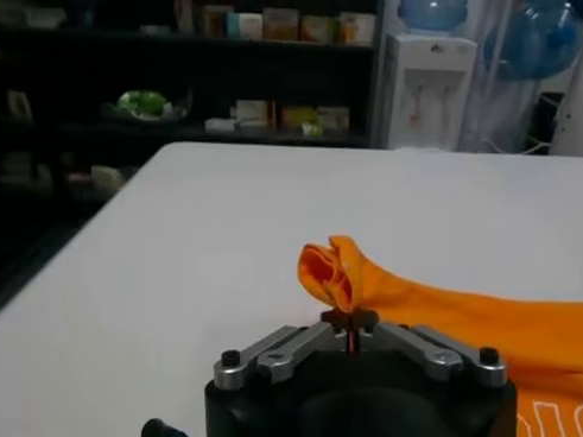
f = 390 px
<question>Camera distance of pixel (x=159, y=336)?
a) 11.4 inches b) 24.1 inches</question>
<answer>a</answer>
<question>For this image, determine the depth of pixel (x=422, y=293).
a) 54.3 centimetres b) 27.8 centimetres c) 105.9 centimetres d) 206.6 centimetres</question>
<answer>b</answer>
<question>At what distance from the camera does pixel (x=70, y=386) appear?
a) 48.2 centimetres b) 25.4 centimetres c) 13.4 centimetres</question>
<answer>b</answer>
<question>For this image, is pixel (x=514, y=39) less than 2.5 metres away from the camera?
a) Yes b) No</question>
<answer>a</answer>
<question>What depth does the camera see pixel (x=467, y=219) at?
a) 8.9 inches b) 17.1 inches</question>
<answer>b</answer>
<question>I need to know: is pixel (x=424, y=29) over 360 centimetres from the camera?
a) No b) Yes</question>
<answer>a</answer>
